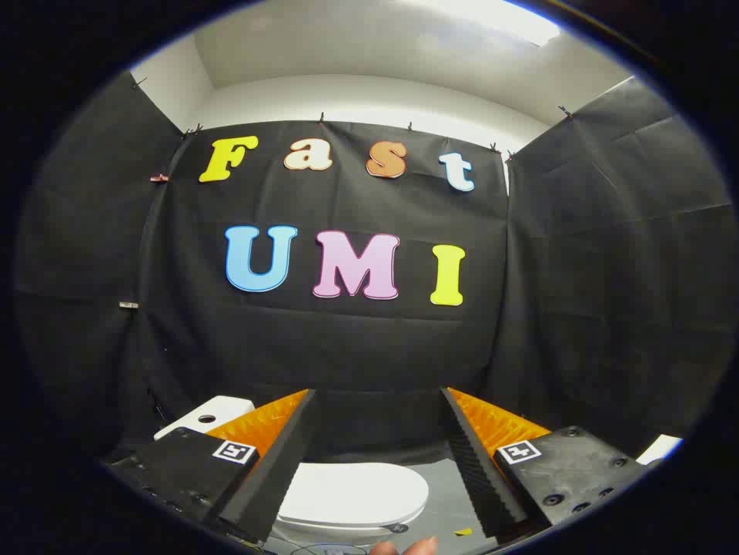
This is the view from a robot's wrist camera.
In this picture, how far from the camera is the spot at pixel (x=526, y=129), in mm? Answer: around 1357 mm
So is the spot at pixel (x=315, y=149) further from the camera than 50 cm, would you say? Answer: yep
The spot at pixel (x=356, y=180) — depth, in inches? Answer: around 43.7 in
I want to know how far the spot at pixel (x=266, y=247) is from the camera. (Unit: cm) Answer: around 100.2 cm
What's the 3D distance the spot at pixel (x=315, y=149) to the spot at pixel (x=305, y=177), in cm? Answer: around 20.6 cm
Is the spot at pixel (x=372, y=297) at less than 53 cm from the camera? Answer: nope
